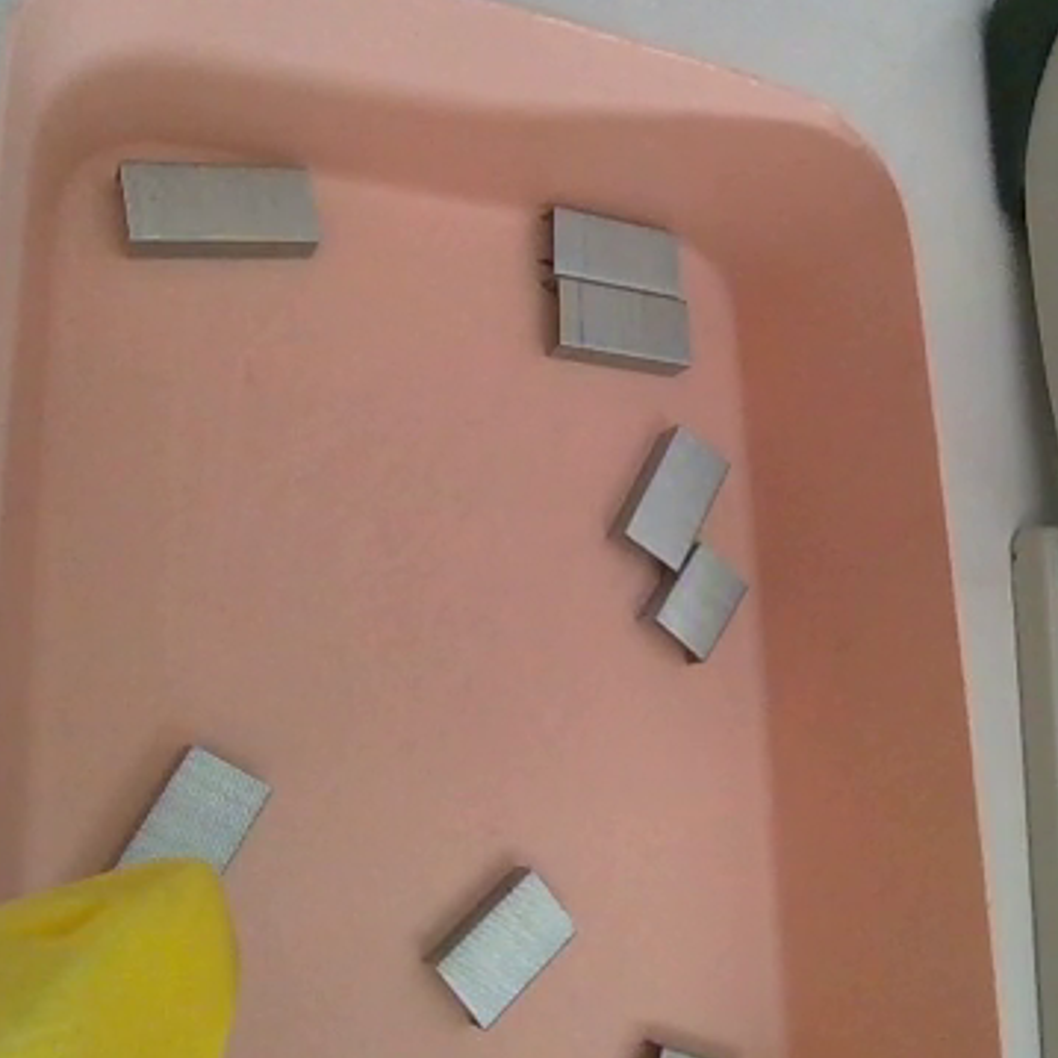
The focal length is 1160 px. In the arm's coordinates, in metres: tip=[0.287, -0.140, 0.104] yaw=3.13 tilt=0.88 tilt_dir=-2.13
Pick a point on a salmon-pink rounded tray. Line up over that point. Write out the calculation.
Salmon-pink rounded tray: at (296, 502)
Spot straight below the gripper: (362, 873)
Error right in the image ≈ -0.014 m
Error up in the image ≈ 0.053 m
Image right, in the arm's axes = (cos(yaw), sin(yaw)) = (cos(3.13), sin(3.13)) = (-1.000, 0.012)
Image up, in the arm's axes = (-sin(yaw), cos(yaw)) = (-0.012, -1.000)
Move = error right × image right + error up × image up = -0.014 × (-1.000, 0.012) + 0.053 × (-0.012, -1.000) = (0.013, -0.053) m
Goal = tip + move = (0.287, -0.140) + (0.013, -0.053) = (0.300, -0.193) m
Distance to move = √(0.013² + (-0.053)²) = 0.055 m
Lined up already (within 0.02 m)? 0.055 ≥ 0.02, so no
